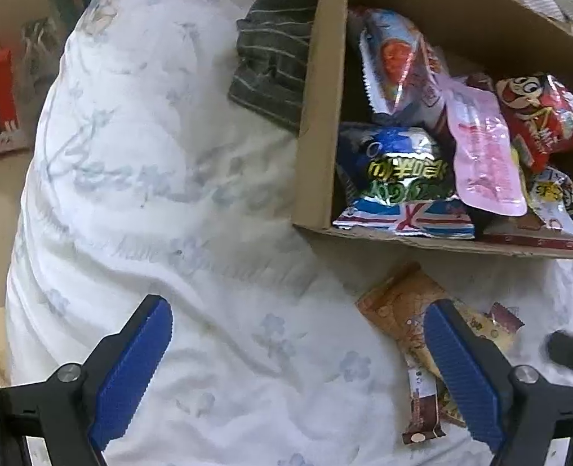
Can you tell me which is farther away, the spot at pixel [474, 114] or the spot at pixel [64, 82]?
spot at pixel [64, 82]

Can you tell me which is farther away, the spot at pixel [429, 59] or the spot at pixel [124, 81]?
spot at pixel [124, 81]

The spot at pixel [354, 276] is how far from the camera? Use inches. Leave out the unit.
9.5

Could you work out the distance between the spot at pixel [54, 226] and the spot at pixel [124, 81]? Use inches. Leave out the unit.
5.8

